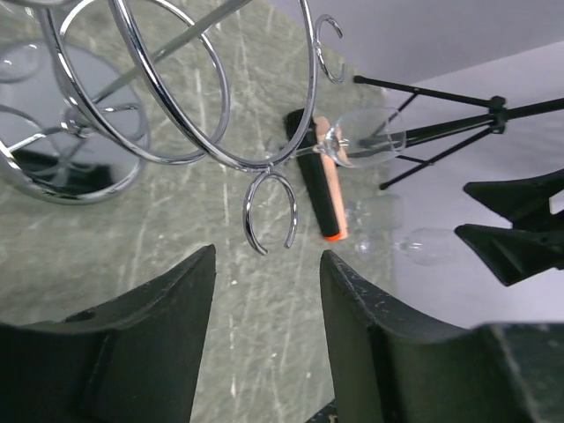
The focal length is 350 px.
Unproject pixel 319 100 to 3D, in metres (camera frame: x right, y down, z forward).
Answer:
(0.076, -0.224, 0.680)

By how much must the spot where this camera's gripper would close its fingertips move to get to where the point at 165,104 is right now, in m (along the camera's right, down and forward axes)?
(-0.034, -0.055, -0.030)

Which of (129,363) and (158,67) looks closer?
(129,363)

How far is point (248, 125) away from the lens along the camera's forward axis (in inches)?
20.25

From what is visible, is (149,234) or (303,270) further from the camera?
(303,270)

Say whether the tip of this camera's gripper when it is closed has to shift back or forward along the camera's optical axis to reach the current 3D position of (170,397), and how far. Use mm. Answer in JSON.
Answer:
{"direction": "back", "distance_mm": 58}

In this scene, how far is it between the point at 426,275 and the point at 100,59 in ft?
2.841

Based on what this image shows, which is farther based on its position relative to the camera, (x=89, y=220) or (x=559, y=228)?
(x=559, y=228)

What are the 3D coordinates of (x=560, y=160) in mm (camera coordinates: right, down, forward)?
(609, -115, 744)

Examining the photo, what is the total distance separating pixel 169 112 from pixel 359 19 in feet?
2.139

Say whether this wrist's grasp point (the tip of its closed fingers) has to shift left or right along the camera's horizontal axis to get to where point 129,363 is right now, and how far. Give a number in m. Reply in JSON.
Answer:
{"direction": "left", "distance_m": 0.024}

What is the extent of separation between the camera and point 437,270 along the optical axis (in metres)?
0.894

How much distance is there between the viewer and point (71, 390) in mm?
54

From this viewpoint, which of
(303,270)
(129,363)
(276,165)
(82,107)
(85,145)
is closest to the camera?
(129,363)

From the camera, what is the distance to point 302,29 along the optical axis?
25.57 inches

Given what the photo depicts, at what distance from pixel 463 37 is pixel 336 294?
833mm

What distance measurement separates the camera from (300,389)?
0.570m

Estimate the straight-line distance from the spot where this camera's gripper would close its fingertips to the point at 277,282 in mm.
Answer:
402

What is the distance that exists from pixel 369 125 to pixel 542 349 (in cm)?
45.8

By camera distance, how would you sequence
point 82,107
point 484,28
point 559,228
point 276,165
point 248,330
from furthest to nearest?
point 484,28 > point 248,330 > point 559,228 > point 276,165 > point 82,107

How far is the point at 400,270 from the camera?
95.0cm

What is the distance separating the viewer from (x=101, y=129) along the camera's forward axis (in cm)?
15.2

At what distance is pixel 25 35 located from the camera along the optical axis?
29.7cm

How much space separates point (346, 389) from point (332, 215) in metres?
0.547

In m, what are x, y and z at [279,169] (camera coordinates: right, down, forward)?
(-0.002, -0.072, 0.563)

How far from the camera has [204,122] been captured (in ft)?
1.472

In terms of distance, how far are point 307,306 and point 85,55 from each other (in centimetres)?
47.5
